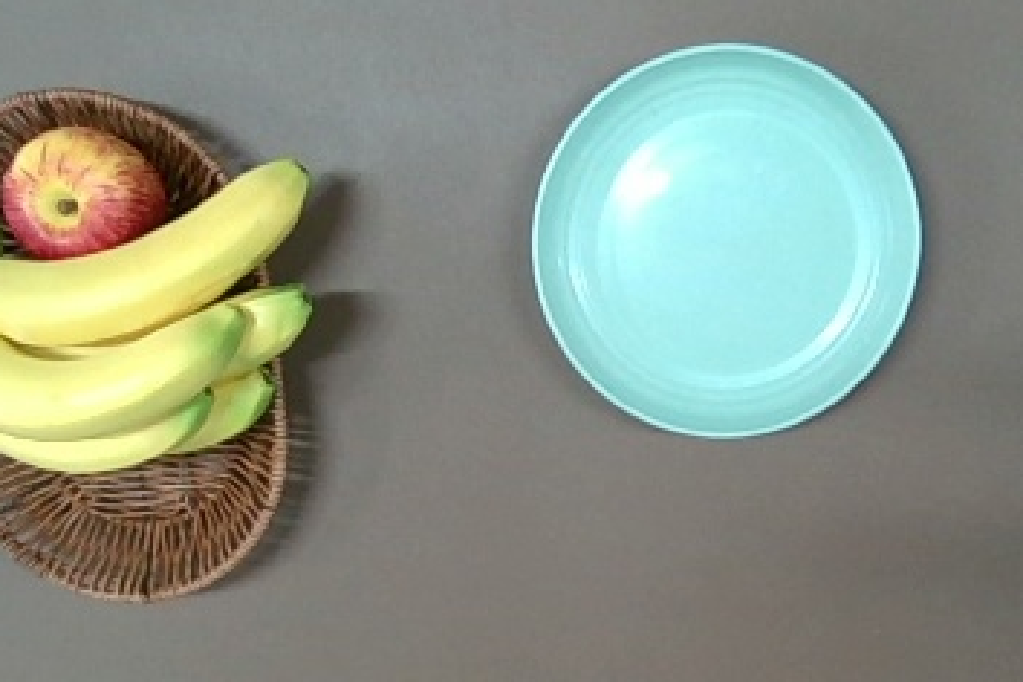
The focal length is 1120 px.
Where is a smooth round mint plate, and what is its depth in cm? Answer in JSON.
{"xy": [726, 232], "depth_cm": 59.1}
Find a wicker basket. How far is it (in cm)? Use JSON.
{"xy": [154, 530], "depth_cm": 65.1}
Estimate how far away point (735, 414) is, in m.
0.599
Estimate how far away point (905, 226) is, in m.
0.567
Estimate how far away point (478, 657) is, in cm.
66.3
